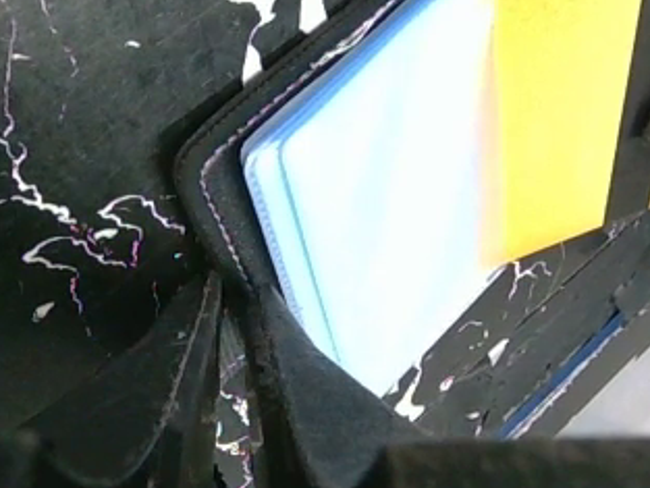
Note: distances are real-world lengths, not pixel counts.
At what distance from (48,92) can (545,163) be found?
0.120 m

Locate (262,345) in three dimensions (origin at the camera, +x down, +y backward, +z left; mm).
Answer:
(14, -112, 9)

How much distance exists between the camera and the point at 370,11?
5.31 inches

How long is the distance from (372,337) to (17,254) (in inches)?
3.41

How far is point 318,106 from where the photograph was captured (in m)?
0.128

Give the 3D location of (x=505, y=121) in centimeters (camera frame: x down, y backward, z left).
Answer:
(-2.6, -17.2, -3.7)

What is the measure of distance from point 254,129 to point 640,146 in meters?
0.109

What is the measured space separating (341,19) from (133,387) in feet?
0.234

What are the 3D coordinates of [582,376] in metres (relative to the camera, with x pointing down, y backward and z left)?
(0.057, -0.368, -0.110)

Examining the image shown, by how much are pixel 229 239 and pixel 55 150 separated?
1.47 inches

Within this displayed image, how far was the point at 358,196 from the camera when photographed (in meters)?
0.146

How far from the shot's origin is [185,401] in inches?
3.78

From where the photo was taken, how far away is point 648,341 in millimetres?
424

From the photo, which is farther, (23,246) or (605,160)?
(605,160)

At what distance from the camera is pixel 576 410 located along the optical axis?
397mm

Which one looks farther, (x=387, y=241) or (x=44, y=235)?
(x=387, y=241)

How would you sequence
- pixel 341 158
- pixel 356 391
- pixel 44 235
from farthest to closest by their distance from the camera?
pixel 341 158 → pixel 44 235 → pixel 356 391

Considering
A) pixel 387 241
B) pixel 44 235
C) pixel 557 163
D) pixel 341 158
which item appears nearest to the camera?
pixel 44 235

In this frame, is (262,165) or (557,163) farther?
(557,163)

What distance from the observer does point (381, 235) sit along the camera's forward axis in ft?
0.522

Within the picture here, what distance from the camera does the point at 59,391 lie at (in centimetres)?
13.7

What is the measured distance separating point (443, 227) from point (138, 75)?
8.5 cm

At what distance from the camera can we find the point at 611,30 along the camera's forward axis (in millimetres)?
162
